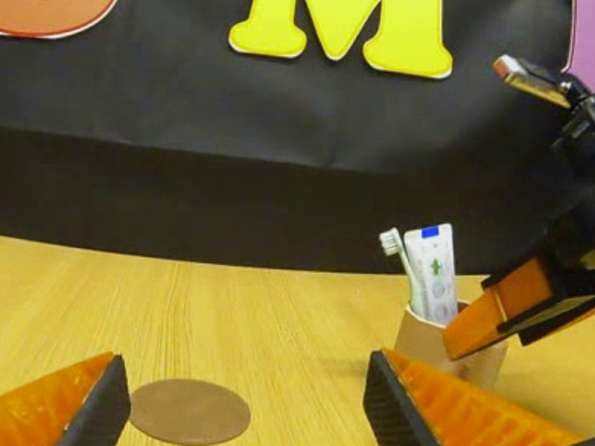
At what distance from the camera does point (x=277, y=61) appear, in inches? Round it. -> 26 in.
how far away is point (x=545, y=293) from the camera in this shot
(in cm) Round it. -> 25 cm.
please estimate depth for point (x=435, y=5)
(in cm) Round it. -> 69 cm.
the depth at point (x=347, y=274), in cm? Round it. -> 74 cm.
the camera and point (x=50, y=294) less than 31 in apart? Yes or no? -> Yes.
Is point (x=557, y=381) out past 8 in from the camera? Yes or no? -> Yes.
